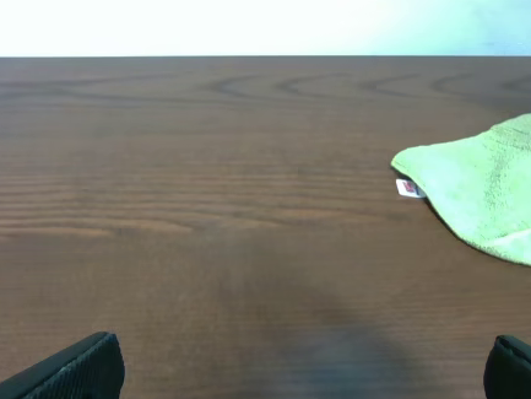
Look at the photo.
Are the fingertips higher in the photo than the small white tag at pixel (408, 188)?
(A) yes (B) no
B

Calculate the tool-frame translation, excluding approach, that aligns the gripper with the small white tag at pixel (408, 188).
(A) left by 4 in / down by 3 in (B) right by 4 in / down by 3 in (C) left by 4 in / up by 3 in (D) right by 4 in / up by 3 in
B

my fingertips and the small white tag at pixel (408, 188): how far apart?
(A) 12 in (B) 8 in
A

